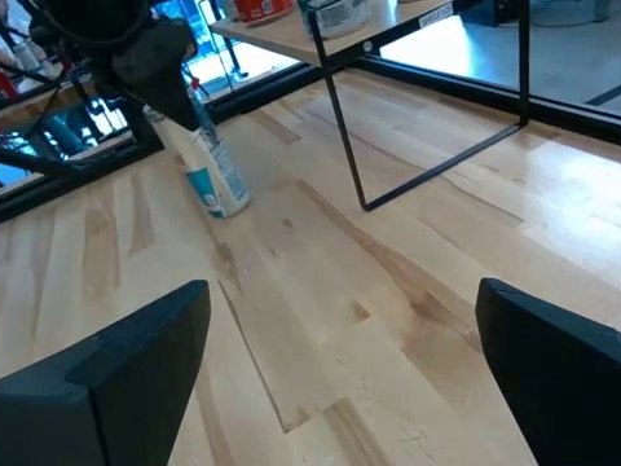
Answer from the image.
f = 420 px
In this wrist-cam shot, is the white can at <197, 146> on the left or the right side of the fingers?

Left

What's the approach distance from the fingertips to the white can at <197, 146>?

32.0 cm

